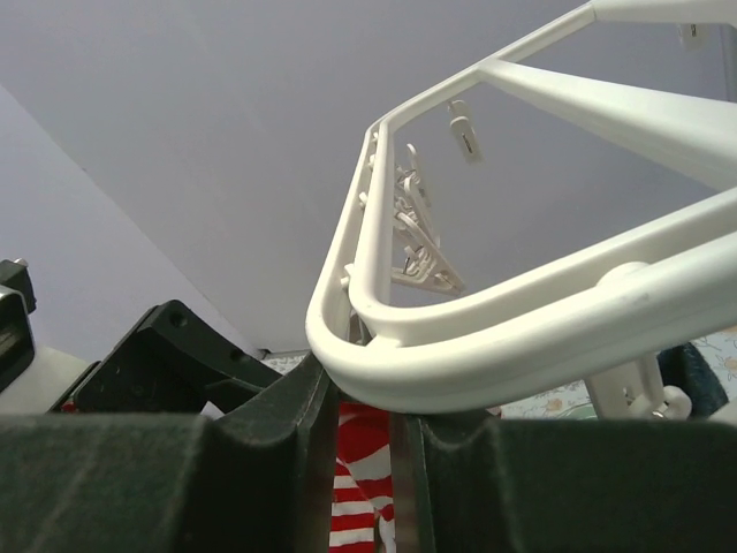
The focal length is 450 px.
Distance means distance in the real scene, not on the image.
* **Euclidean pixel (685, 301)–pixel (577, 196):** 553mm
* **camera-to-pixel (708, 317) distance:** 72mm
* **pixel (128, 279) behind pixel (335, 134) (depth):** 225mm
* **distance from pixel (556, 290) to pixel (708, 317):** 24mm
* **depth margin pixel (577, 196) over pixel (556, 290):** 484mm
* **pixel (61, 407) depth value:** 178mm
* **pixel (685, 301) depth:** 71mm
* **Euclidean distance pixel (335, 134) to pixel (61, 407):** 514mm
